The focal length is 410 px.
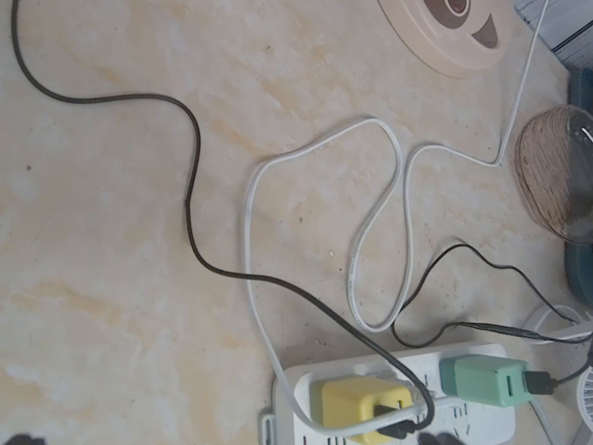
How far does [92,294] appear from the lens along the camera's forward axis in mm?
214

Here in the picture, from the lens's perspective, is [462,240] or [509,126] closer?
[462,240]

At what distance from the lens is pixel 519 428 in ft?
1.444

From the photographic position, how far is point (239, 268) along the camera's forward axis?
0.275 m

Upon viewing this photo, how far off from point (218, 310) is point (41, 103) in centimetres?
15.8

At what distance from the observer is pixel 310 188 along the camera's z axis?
12.60 inches

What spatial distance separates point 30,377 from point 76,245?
0.067 meters

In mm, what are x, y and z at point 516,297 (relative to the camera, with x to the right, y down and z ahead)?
(211, 68, 468)

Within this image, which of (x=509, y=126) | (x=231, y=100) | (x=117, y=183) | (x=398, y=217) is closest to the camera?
(x=117, y=183)

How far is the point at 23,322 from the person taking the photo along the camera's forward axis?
0.626ft

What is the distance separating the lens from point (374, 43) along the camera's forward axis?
38.3 centimetres

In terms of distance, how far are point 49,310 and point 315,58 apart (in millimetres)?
262

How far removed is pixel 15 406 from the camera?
0.186 meters

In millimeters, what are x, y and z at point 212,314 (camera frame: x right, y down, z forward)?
(-55, 54, 259)

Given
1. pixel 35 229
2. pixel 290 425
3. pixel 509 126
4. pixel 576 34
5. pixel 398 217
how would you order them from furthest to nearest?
pixel 576 34 → pixel 509 126 → pixel 398 217 → pixel 290 425 → pixel 35 229

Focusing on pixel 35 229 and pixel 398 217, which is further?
pixel 398 217

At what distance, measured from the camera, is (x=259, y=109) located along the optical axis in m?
0.299

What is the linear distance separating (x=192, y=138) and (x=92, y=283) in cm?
10.7

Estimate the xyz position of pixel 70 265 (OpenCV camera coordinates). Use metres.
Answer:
(-0.125, 0.023, 0.208)

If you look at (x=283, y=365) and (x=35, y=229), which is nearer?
(x=35, y=229)

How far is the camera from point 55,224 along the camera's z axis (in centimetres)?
20.4

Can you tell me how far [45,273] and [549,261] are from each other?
510mm
